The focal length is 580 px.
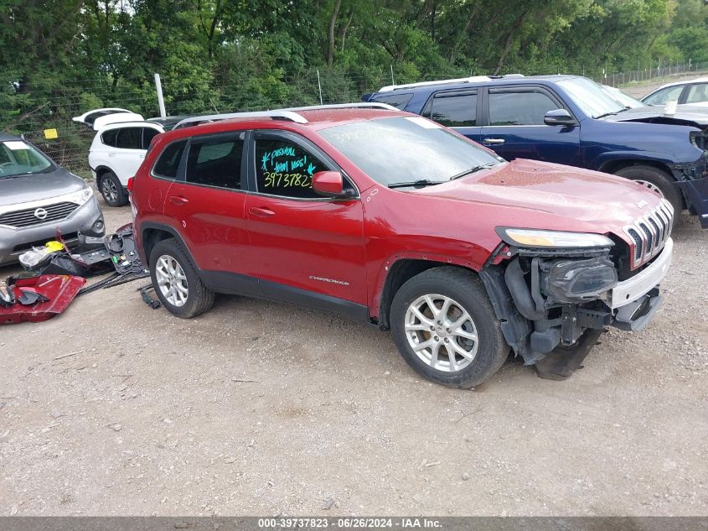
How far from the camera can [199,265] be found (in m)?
5.05

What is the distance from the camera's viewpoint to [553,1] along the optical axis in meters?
31.7

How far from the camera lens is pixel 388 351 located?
4.39 meters

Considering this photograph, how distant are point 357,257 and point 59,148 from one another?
46.1 ft

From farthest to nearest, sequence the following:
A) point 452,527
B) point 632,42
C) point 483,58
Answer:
point 632,42
point 483,58
point 452,527

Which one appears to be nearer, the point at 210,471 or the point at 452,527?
the point at 452,527

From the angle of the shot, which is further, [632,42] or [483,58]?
[632,42]

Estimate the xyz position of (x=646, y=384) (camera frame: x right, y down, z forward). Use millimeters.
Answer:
(1831, 745, 3639)

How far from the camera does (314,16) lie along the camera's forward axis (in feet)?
75.0

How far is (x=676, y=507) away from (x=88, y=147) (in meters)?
16.0

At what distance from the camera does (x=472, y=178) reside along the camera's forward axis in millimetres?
4129

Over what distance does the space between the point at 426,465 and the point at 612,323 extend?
144 cm

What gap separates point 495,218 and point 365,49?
24085mm

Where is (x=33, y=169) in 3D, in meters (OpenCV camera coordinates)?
(-4.46, -1.33, 8.10)

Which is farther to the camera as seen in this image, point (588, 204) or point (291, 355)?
point (291, 355)

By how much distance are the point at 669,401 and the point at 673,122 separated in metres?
3.95

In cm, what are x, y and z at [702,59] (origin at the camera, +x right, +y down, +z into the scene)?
(4565, -2700, 7612)

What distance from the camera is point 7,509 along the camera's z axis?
3.04 meters

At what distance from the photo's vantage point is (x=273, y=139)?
4.39 meters

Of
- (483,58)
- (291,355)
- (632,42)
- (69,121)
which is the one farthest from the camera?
(632,42)

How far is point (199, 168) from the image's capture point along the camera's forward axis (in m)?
4.96

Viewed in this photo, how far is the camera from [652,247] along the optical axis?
3602 millimetres

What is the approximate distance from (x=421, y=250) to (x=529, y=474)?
140 centimetres
